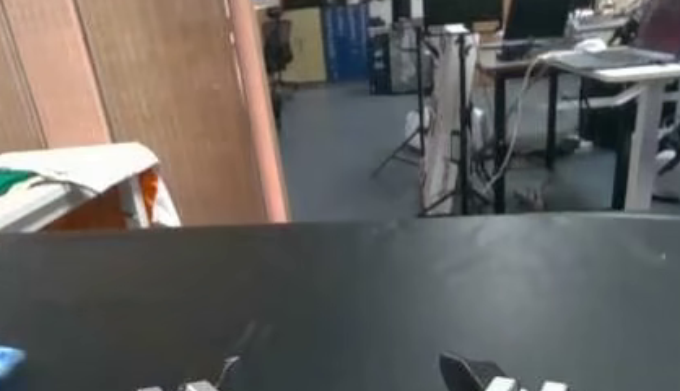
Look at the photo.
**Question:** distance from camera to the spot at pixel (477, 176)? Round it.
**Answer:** About 2.4 metres

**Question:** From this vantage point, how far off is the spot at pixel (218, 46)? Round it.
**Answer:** About 2.0 metres

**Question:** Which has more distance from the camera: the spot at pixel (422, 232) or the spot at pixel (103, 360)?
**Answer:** The spot at pixel (422, 232)

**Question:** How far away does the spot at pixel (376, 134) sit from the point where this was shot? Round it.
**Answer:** About 4.5 metres

